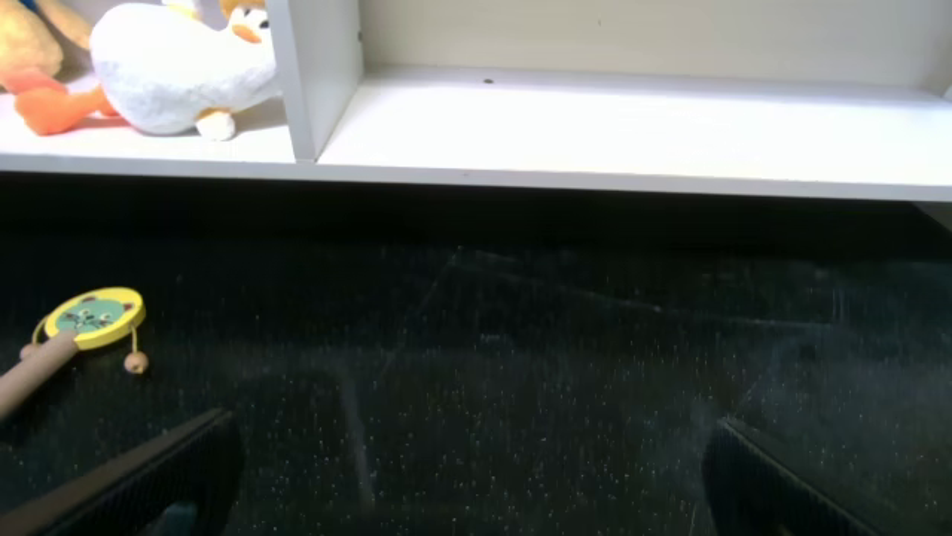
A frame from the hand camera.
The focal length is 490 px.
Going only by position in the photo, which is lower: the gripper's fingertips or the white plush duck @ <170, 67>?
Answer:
The gripper's fingertips.
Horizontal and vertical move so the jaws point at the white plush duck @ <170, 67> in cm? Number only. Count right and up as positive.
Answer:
-18.1, 4.6
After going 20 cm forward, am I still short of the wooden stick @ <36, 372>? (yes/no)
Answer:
No.
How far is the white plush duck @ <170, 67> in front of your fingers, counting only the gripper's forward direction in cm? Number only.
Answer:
22.7
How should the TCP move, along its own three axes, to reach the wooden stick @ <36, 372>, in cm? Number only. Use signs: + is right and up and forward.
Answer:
-23.6, -9.5, 12.4
